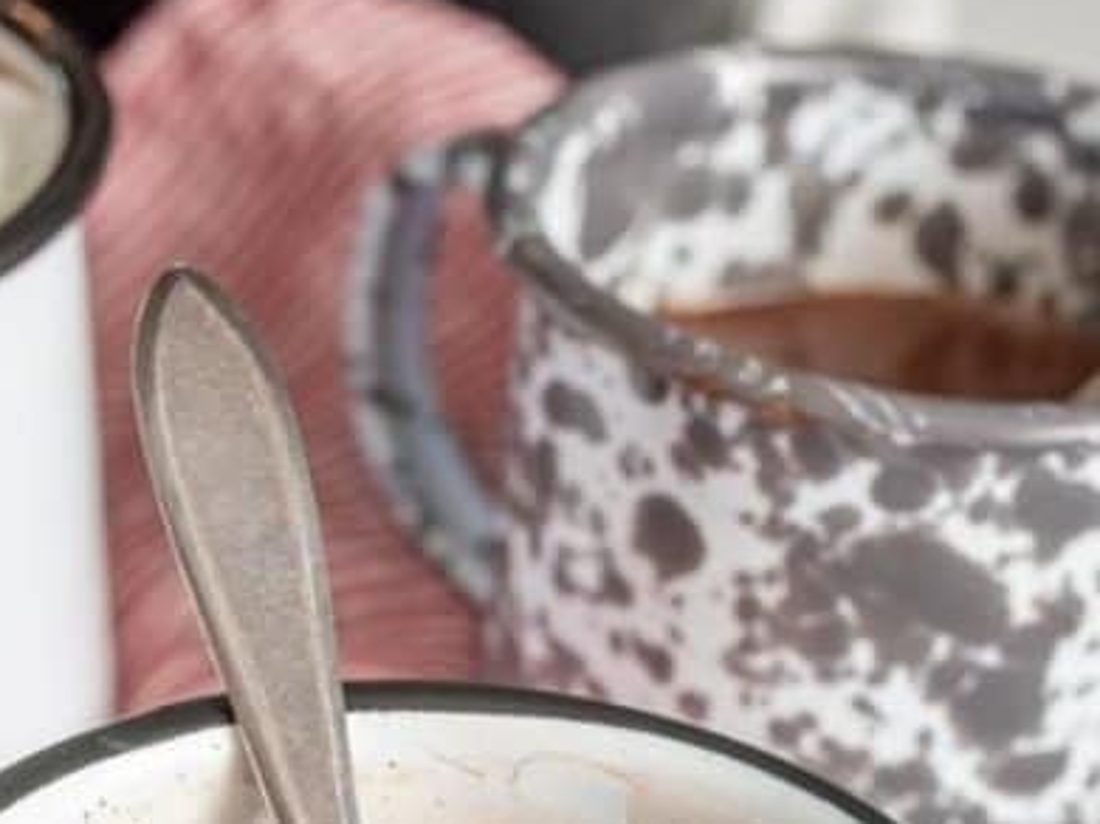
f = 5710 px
Prompt: What's the depth to the mug handle at x=407, y=365? Answer in a sentence.
Response: The mug handle at x=407, y=365 sits 633 mm from the camera.

Prompt: What's the depth to the metal spoon? Answer in a sentence.
Response: The metal spoon sits 484 mm from the camera.

Prompt: What's the depth to the surface at x=198, y=218? Answer in a sentence.
Response: The surface at x=198, y=218 sits 689 mm from the camera.

